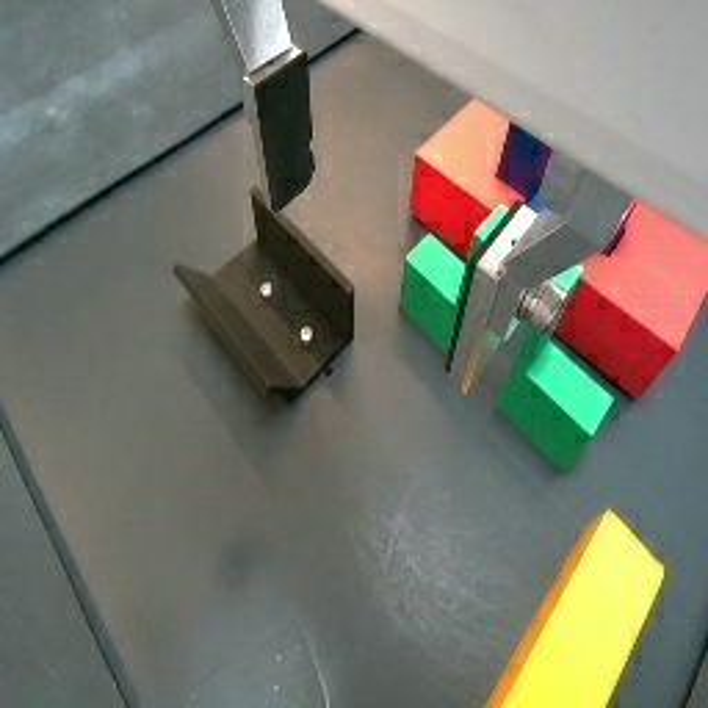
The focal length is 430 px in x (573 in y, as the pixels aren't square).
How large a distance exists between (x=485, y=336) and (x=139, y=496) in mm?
266

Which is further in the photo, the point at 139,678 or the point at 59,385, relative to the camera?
the point at 59,385

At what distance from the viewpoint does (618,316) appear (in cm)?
31.1

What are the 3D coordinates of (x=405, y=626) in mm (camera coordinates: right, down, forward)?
(36, 126, 264)

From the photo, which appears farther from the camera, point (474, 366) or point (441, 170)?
point (441, 170)

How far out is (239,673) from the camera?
252 millimetres

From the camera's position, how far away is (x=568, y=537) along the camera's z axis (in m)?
0.289

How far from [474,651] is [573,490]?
0.113 metres

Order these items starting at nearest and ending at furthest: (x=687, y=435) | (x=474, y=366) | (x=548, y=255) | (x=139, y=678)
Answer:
(x=548, y=255), (x=474, y=366), (x=139, y=678), (x=687, y=435)

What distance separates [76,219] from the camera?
0.417 m

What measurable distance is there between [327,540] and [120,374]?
0.634 ft

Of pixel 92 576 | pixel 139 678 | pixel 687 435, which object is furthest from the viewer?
pixel 687 435

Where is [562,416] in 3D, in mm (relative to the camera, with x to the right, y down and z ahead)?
(144, 31, 284)

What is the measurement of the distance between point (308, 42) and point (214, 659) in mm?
516

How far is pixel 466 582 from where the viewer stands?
0.276 m

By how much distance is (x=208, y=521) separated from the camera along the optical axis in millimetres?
291

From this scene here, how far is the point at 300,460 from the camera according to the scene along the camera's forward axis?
0.311 m

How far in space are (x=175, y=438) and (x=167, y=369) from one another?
0.161 feet

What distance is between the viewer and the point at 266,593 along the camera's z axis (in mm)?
272

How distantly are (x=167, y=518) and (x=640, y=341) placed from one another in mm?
345

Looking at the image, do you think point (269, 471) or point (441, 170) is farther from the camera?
point (441, 170)

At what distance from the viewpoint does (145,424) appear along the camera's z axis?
0.322m

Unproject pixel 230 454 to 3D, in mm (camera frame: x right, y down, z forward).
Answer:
(-83, 55, 312)
